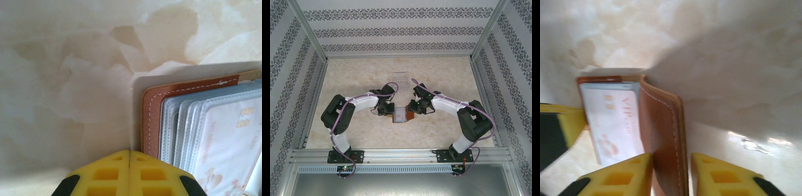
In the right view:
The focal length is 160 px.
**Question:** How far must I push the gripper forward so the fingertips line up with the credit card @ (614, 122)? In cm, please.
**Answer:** Around 4.6 centimeters to go.

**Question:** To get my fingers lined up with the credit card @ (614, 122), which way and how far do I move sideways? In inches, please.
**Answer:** 1.9 inches left, roughly.

